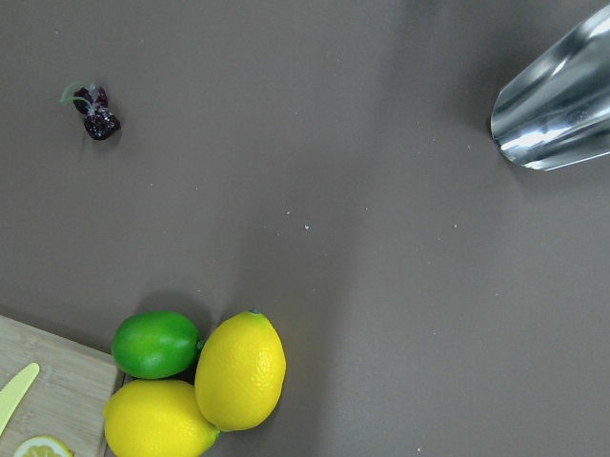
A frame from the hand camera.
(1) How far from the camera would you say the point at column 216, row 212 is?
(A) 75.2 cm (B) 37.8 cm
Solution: B
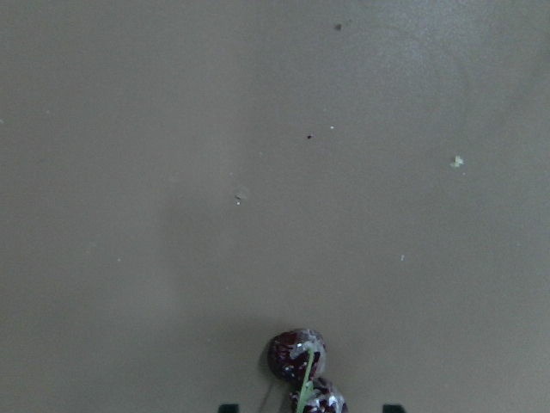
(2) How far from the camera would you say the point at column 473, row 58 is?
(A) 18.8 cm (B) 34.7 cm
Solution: A
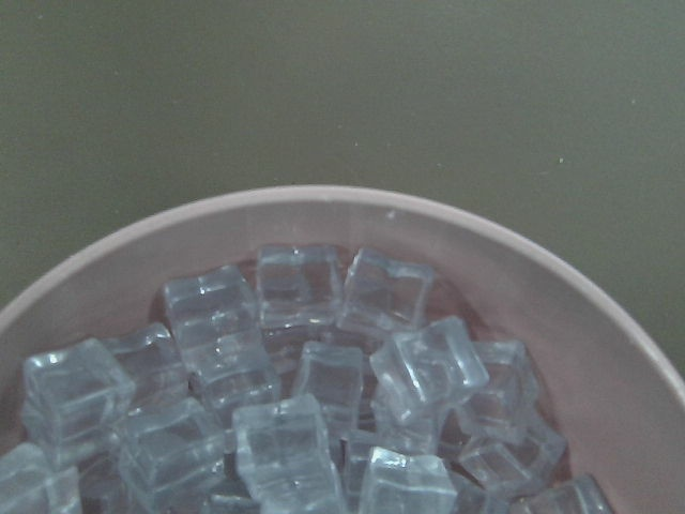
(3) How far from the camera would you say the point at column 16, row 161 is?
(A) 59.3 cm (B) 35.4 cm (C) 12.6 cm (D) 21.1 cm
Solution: D
